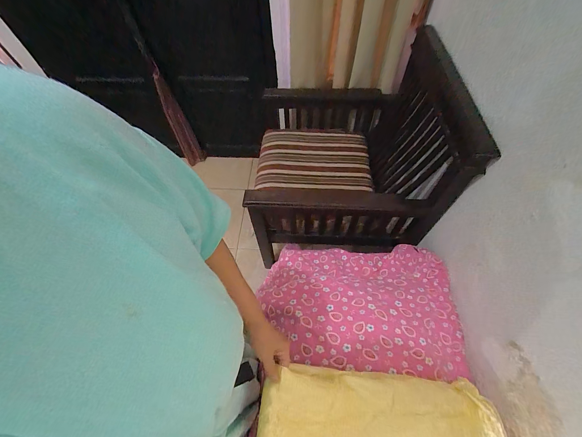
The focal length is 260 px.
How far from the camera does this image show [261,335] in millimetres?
429

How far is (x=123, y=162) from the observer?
18.2cm

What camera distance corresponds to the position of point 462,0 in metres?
0.826

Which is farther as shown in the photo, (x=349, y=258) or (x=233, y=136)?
(x=233, y=136)

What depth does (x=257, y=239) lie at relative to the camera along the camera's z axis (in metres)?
1.085

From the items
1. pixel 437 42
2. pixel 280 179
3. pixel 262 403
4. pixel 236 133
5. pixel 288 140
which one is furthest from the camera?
pixel 236 133

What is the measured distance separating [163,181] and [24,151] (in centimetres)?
9.0

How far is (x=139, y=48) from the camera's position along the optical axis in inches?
49.29

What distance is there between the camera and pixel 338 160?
1127 mm

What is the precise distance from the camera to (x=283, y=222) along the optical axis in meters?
0.989

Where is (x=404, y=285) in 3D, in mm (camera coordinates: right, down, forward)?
(319, 189, 733)

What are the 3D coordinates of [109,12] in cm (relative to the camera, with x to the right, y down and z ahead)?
(-76.4, -86.7, 109.8)

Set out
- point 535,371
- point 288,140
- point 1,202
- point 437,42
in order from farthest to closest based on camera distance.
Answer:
point 288,140 > point 437,42 > point 535,371 > point 1,202

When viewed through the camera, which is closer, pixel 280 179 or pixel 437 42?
pixel 437 42

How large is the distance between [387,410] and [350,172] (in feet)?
2.702

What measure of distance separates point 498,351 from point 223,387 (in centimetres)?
63.2

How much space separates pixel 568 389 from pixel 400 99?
940 mm

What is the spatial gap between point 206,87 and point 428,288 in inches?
54.70

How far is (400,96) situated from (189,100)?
1.109m

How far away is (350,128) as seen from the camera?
1.309 meters

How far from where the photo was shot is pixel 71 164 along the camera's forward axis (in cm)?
15.5

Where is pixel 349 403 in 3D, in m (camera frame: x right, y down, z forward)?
(0.107, 0.339, 0.477)

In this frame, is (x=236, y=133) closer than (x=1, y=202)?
No
